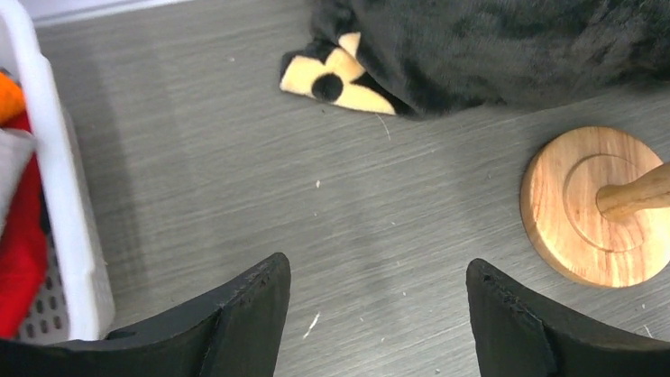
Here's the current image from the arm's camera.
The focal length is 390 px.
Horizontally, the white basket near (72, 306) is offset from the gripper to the left.
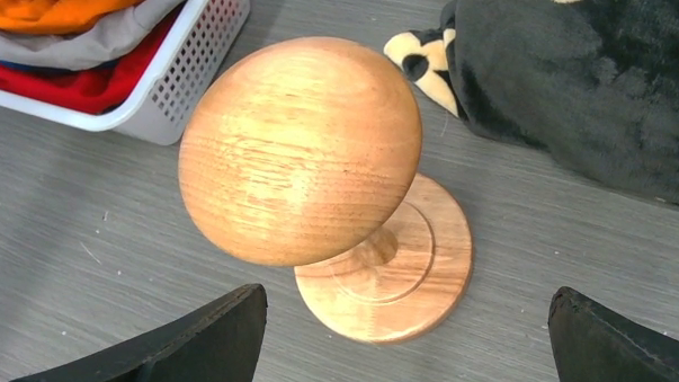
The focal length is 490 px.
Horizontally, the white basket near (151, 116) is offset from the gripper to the left.
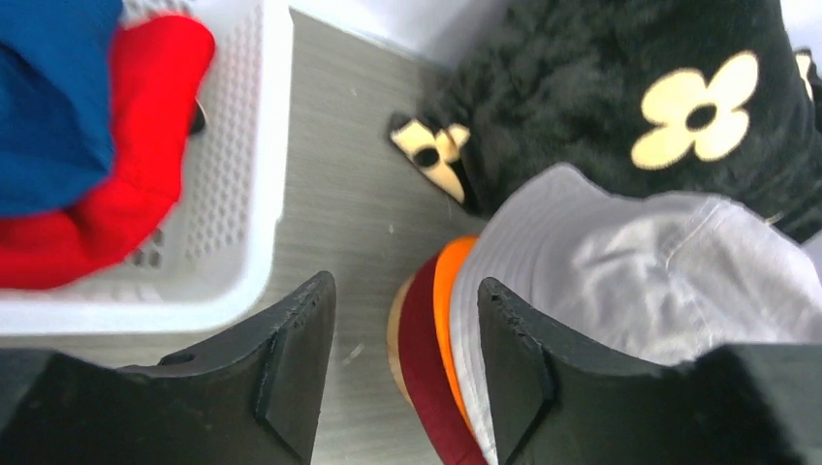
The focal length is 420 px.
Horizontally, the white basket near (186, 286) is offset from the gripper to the left.
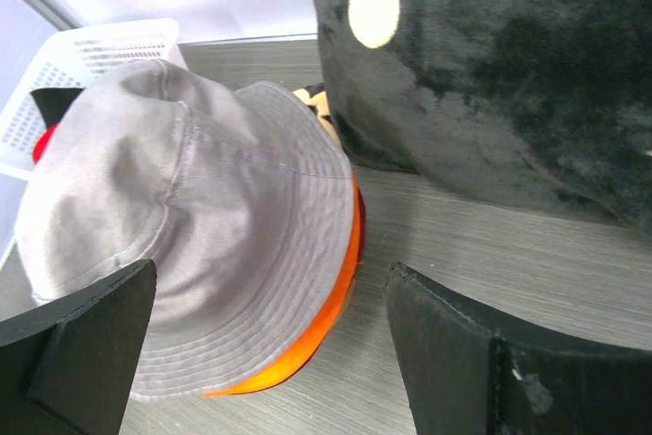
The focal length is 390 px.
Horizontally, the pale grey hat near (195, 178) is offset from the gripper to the left.
